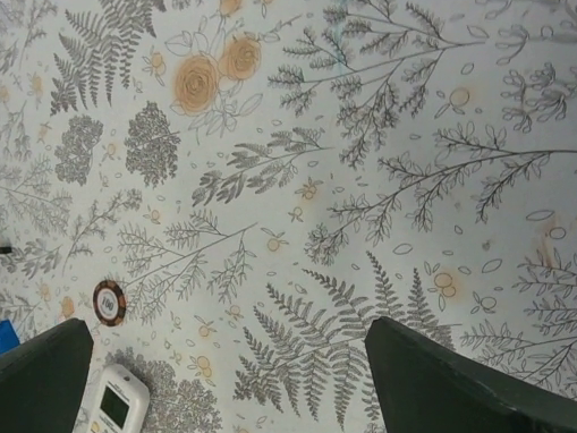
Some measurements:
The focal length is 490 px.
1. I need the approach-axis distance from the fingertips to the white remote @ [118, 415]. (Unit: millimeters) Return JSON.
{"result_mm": 81}
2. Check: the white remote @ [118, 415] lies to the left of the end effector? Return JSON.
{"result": true}
